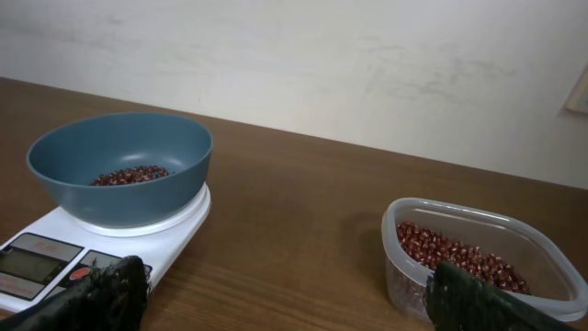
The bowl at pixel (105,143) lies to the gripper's left.
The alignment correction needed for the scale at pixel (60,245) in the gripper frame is 8.8 inches left and 4.6 inches down.
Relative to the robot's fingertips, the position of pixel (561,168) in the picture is higher.
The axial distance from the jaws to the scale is 6.0 inches.
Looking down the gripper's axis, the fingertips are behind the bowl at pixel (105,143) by 10.4 inches.
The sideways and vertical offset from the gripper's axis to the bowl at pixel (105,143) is 9.0 inches left and 2.2 inches down.
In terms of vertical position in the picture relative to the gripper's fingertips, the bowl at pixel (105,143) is further up.
